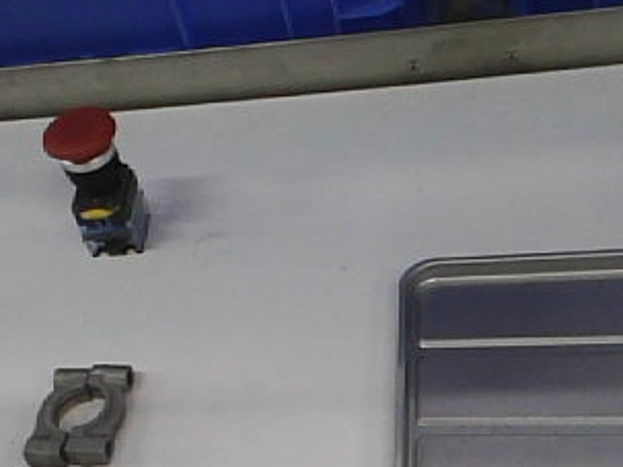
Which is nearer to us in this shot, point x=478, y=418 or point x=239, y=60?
Point x=478, y=418.
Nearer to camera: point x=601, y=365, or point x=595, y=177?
Point x=601, y=365.
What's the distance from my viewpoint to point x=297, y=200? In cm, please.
Around 55.9 centimeters.
